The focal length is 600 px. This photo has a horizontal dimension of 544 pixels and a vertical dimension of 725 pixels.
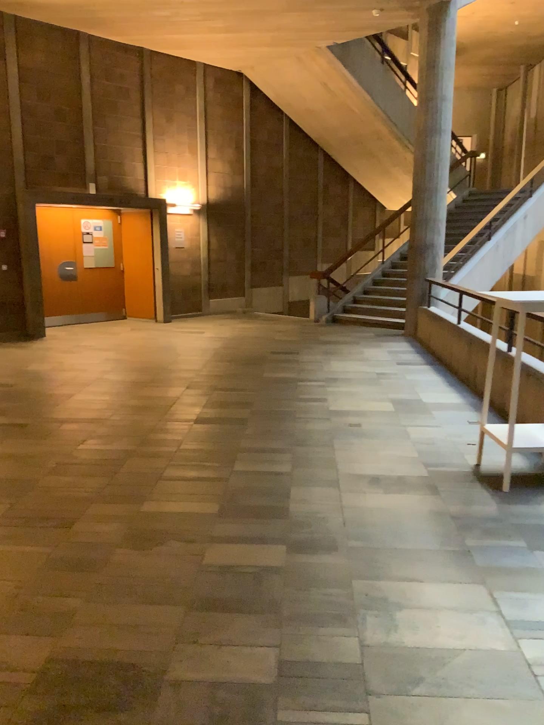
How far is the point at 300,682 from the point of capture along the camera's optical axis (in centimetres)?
210

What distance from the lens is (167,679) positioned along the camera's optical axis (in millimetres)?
2111

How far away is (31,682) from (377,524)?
1839 mm

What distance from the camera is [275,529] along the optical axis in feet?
10.5

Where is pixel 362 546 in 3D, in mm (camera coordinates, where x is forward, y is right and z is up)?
(3020, 459, -962)

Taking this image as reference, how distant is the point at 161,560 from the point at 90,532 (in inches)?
20.1

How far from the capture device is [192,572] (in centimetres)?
278

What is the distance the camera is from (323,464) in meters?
4.11

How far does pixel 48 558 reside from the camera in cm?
291

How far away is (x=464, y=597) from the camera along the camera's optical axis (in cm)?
259

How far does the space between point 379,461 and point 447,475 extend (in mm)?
469

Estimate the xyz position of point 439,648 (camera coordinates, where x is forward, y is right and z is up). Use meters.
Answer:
(2.27, 0.63, -1.11)

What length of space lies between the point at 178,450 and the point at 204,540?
1.37 meters

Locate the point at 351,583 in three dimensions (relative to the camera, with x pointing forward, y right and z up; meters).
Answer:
(2.69, 0.36, -1.02)

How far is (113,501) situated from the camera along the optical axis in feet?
11.6

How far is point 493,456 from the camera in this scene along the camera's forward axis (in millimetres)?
4156

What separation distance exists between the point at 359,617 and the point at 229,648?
55 cm
